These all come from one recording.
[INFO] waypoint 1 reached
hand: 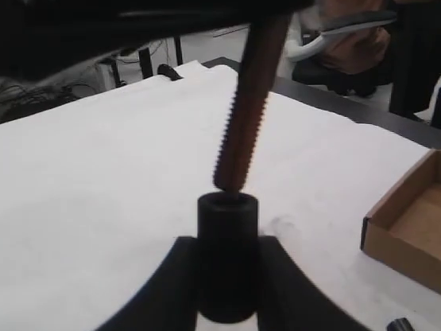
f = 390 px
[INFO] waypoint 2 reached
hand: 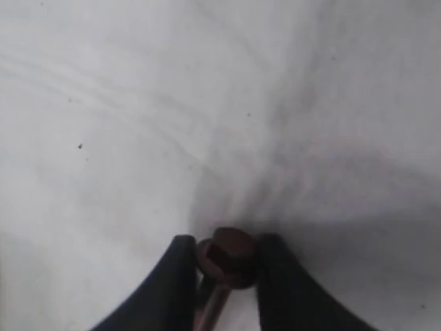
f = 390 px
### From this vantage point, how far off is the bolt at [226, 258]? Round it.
Looks like 11 centimeters.

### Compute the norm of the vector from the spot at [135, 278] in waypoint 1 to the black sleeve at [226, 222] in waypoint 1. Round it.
Close to 28 centimeters.

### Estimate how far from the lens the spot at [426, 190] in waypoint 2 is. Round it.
It's roughly 11 centimeters from the lens.

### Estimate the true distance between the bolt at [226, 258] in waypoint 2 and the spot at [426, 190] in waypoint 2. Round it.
Straight line: 6 centimeters.

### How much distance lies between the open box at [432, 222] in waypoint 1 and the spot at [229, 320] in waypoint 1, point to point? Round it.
Approximately 34 centimeters.

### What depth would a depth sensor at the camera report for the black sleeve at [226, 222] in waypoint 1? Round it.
About 11 centimeters from the camera.

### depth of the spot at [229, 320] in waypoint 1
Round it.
11 centimeters, roughly.

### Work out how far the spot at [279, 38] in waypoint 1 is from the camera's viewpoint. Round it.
10 centimeters or so.

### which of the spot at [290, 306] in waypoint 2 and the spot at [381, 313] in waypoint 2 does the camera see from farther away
The farther one is the spot at [381, 313] in waypoint 2.

